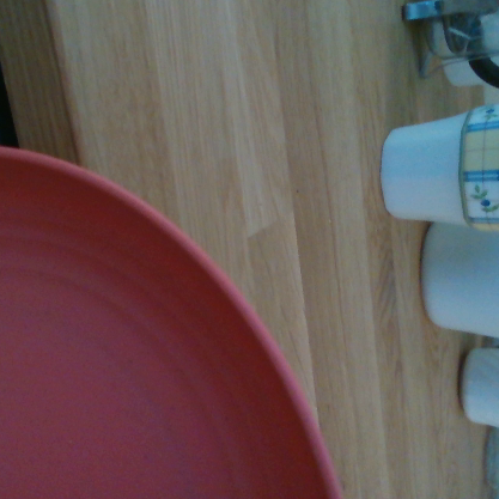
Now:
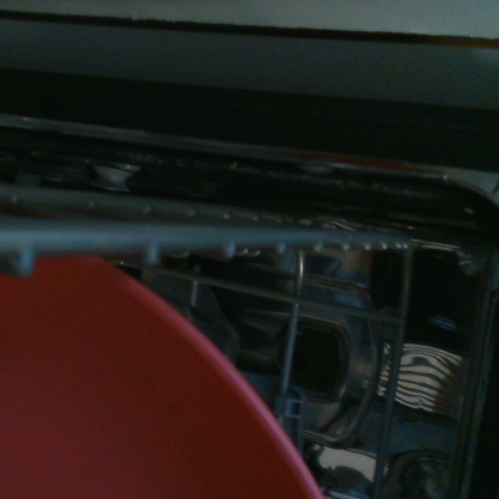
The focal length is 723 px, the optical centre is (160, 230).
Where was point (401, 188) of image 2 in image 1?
out of view
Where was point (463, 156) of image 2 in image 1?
out of view
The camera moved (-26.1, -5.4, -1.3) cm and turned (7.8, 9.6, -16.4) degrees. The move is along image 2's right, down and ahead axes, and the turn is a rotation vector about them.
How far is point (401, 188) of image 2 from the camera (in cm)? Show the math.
Same point in image 1: out of view, so can't triangulate
Depth by eye ≈ 32.3 cm
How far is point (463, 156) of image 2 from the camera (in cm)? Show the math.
Same point in image 1: out of view, so can't triangulate
Depth by eye ≈ 29.6 cm
